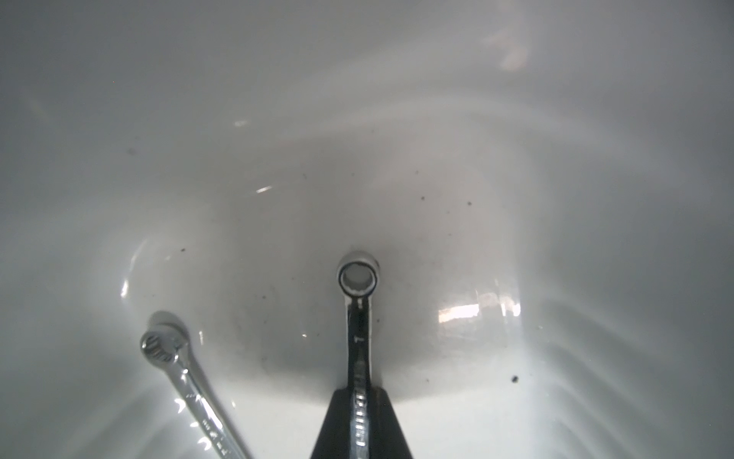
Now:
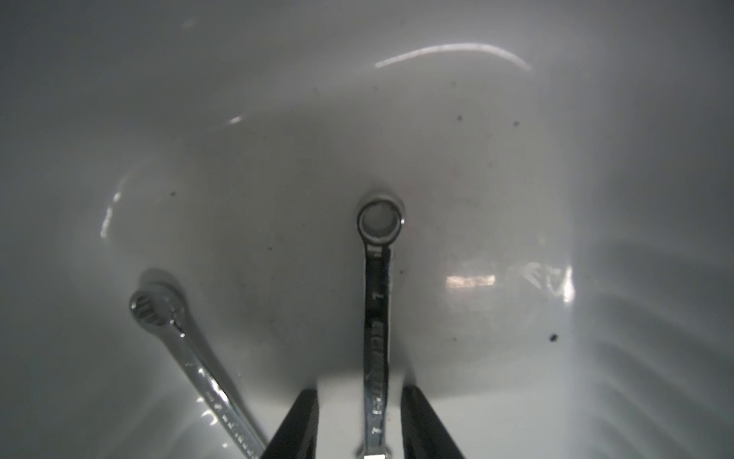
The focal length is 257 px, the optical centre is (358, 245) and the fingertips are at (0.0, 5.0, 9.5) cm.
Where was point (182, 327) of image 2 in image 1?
[185, 363]
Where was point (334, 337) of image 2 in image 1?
[320, 372]
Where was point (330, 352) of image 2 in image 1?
[316, 383]
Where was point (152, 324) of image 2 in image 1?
[159, 360]
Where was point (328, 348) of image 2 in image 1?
[315, 382]
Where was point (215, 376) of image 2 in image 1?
[212, 406]
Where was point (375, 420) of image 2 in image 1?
[359, 451]
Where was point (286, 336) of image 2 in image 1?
[278, 370]
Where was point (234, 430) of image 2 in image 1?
[227, 457]
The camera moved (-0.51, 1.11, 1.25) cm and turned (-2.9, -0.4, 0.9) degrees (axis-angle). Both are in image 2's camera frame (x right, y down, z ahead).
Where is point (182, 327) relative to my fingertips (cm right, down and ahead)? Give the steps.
Match in image 1: (185, 363)
Lens distortion: small, but non-square pixels can throw off triangulation
Estimated depth ≈ 8.4 cm
Right of the camera ≈ -5.8 cm
Down from the camera ≈ 2.5 cm
Offset = (right, down, depth) - fingertips = (-5.8, 2.5, 8.4) - (0.0, 5.0, 9.5) = (-5.8, -2.5, -1.1) cm
Would the fingertips close on that exact spot? no
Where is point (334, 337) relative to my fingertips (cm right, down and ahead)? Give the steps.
Match in image 1: (320, 372)
Lens distortion: small, but non-square pixels can throw off triangulation
Estimated depth ≈ 8.4 cm
Right of the camera ≈ -0.8 cm
Down from the camera ≈ 2.8 cm
Offset = (right, down, depth) - fingertips = (-0.8, 2.8, 8.4) - (0.0, 5.0, 9.5) = (-0.8, -2.2, -1.1) cm
Would the fingertips close on that exact spot? no
